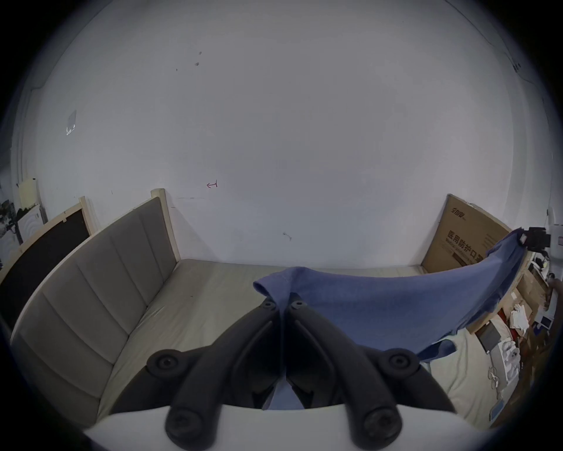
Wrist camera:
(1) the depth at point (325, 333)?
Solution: 2.6 inches
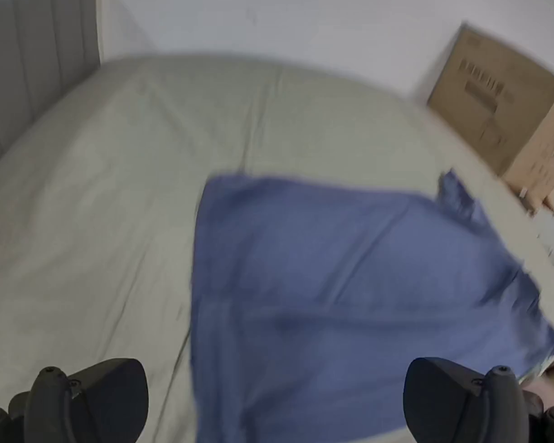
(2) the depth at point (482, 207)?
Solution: 20.6 inches
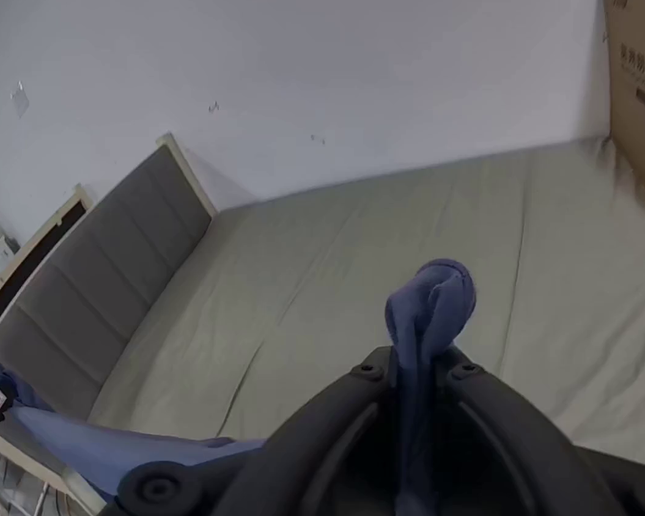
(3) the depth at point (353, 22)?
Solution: 31.5 inches
